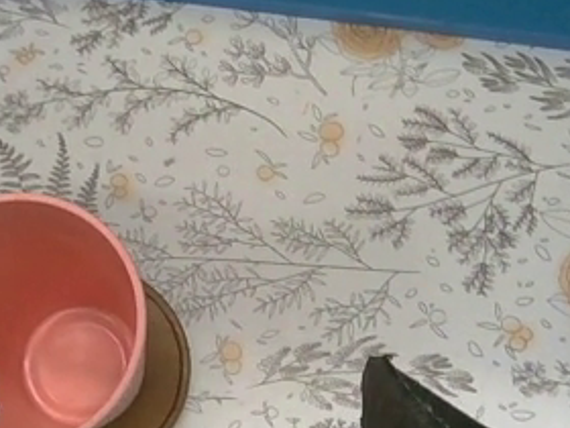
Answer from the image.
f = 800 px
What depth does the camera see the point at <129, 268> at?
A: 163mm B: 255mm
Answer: B: 255mm
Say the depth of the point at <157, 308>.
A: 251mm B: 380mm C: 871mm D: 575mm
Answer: B: 380mm
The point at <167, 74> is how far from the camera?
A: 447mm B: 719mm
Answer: A: 447mm
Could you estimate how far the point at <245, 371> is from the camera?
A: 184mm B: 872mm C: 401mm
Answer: C: 401mm
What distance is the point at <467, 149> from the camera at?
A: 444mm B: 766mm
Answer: A: 444mm
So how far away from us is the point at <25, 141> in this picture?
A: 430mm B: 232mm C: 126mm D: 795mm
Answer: A: 430mm
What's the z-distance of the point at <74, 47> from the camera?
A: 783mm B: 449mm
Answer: B: 449mm
